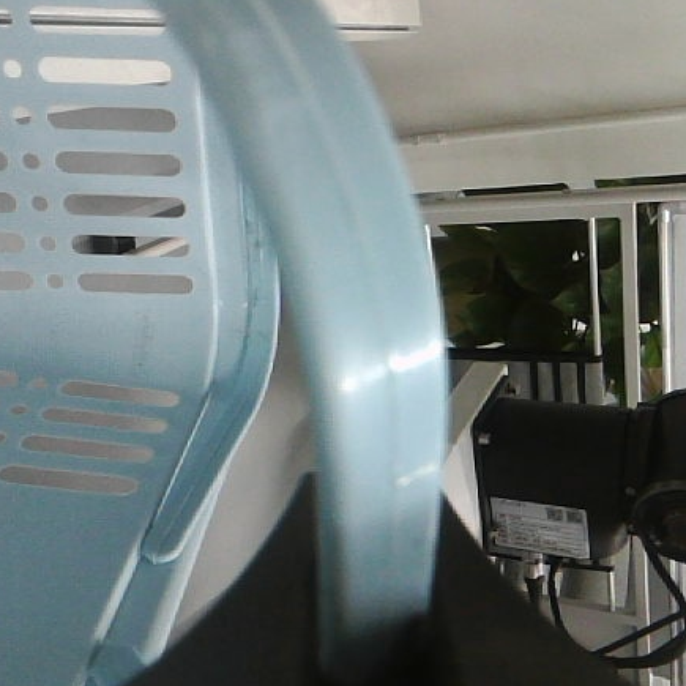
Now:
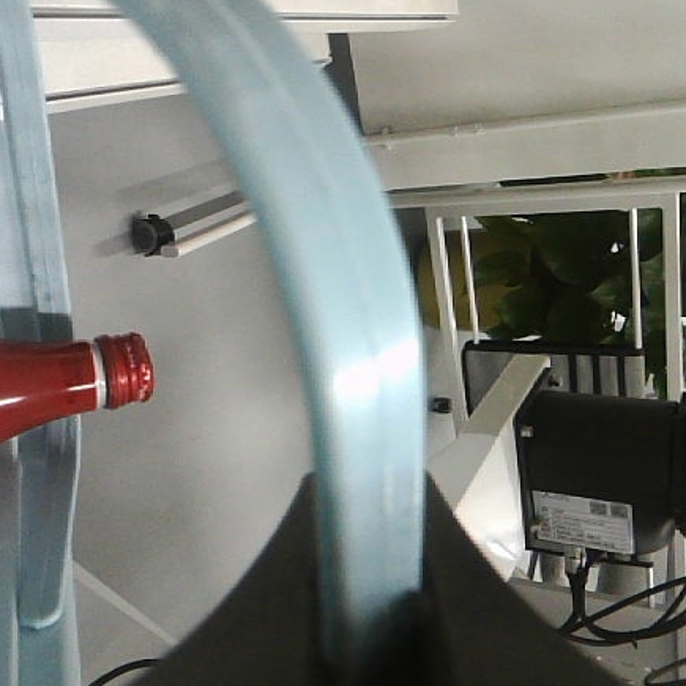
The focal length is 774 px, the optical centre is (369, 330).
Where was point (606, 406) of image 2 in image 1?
[563, 412]
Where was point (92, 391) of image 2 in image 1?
moved
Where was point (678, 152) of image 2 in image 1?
[636, 162]
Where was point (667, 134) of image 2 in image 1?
[626, 145]
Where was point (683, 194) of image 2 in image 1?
[640, 204]
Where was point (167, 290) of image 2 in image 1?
hidden
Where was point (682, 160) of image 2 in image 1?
[639, 170]
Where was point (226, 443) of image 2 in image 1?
hidden
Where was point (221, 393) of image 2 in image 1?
hidden
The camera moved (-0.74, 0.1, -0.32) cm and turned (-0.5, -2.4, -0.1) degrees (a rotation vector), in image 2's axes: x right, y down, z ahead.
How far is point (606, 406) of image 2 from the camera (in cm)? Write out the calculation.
Same point in image 1: (563, 412)
Lens distortion: small
Without the rotation = (563, 412) rotated by (0.5, 2.4, 0.1) degrees = (598, 406)
Disparity in x = 598 − 606 = -8 px, too small to triangulate
Depth ≈ 48.4 cm
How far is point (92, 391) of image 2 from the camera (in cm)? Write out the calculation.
Same point in image 1: it moved, so can't triangulate
Depth ≈ 25.3 cm
